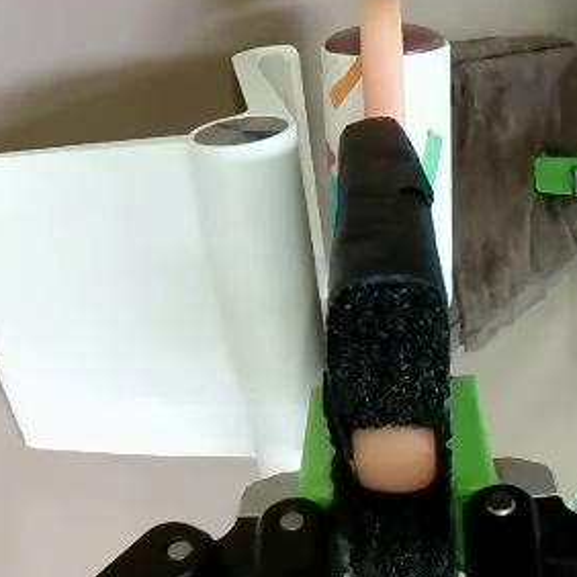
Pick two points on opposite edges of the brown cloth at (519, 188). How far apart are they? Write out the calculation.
Real size ≈ 16.4 cm
Edges: (519, 314), (521, 38)
Apparent size = √((521 − 519)² + (314 − 38)²) = 276 px
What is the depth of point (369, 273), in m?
0.11
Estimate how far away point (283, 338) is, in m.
0.18
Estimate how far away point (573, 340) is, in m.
0.55
